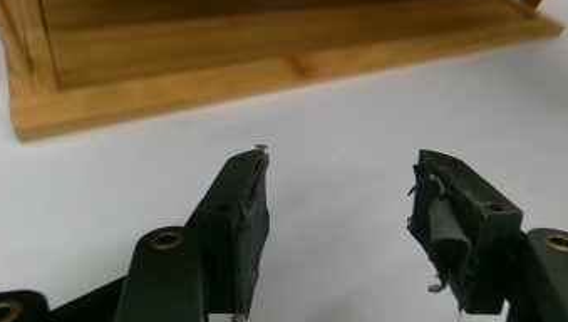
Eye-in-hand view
The point at x=47, y=280 is at a depth of 5.6 inches.
The camera is separated from the point at x=106, y=264 by 5.9 inches.
A string stretched from the point at x=300, y=259 to the point at x=106, y=264 would measure 3.1 inches.
In this image, the depth of the point at x=268, y=89 is roughly 8.9 inches.
Relative to the camera, the point at x=111, y=9 sits at a depth of 9.8 inches.
The point at x=116, y=106 sits 7.6 inches from the camera.
Comparing the point at x=300, y=259 with the point at x=149, y=71, the object at greater depth is the point at x=149, y=71.
Taking depth into account, the point at x=116, y=106 and the point at x=111, y=9 are 3.8 inches apart.
